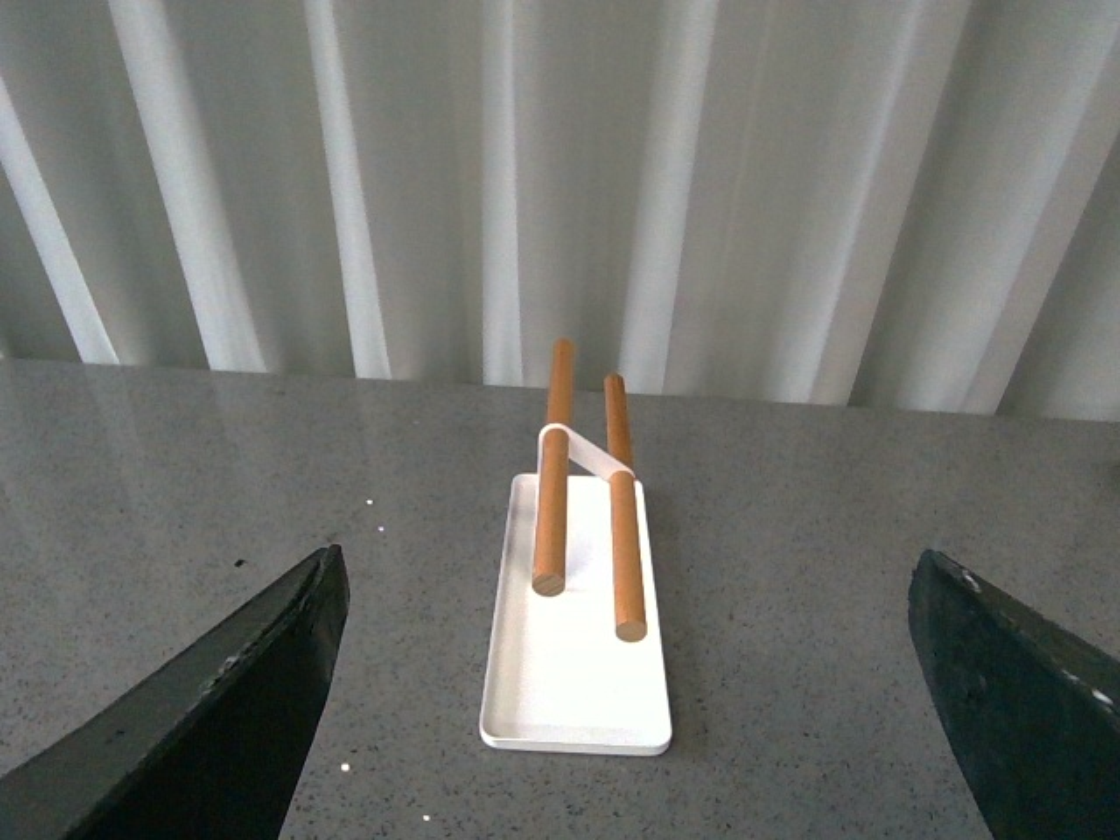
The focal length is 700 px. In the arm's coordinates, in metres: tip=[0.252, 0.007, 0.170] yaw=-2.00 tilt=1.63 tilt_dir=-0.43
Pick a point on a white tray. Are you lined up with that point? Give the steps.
White tray: pixel (569, 690)
Spot straight below the gripper: below the image
Gap right in the image ≈ 0.003 m
Gap up in the image ≈ 0.212 m
Image right, in the arm's axes = (cos(yaw), sin(yaw)) = (cos(-2.00), sin(-2.00)) = (-0.416, -0.909)
Image up, in the arm's axes = (-sin(yaw), cos(yaw)) = (0.909, -0.416)
Move = gap right · image right + gap up · image up = 0.003 · (-0.416, -0.909) + 0.212 · (0.909, -0.416) = (0.191, -0.091) m
Target = tip + move = (0.252, 0.007) + (0.191, -0.091) = (0.443, -0.084) m
Length of the move = √(0.191² + (-0.091)²) = 0.212 m
Lined up (within 0.02 m)? 0.212 ≥ 0.02, so no
